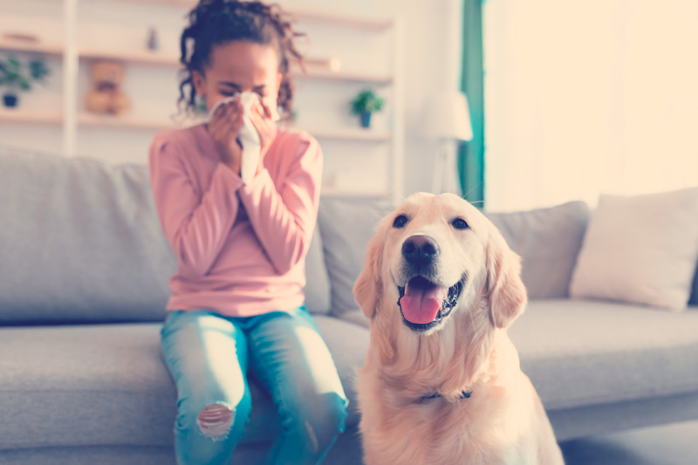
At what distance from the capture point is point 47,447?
1.21 metres

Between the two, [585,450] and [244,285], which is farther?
[585,450]

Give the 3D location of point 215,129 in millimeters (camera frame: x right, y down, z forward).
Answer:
(-356, -275, 1402)

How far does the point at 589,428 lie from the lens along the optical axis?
63.6 inches

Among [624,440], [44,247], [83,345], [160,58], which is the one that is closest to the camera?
[83,345]

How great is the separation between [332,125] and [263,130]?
367 centimetres

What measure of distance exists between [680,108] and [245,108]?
2.62 meters

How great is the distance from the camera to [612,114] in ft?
11.3

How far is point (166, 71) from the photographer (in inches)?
177

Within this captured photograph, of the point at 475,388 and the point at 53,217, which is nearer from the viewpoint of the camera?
the point at 475,388

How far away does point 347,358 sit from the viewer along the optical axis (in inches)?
55.7

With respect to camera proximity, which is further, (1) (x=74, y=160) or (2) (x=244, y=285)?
(1) (x=74, y=160)

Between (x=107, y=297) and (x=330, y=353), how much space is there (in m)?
0.84

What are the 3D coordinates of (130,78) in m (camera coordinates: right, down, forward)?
(-1.84, -1.29, 4.41)

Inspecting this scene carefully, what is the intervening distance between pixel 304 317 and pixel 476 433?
56 centimetres

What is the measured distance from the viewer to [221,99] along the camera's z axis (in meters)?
1.45

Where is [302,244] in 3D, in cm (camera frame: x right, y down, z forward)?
(-13, 3, 144)

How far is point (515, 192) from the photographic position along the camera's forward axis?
4.41m

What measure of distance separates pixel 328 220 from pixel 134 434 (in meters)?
1.16

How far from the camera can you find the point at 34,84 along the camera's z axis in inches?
165

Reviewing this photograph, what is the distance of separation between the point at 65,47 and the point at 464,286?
3997 mm

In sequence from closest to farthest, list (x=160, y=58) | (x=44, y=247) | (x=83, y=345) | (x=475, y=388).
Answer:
(x=475, y=388) < (x=83, y=345) < (x=44, y=247) < (x=160, y=58)

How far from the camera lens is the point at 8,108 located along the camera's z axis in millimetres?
3988
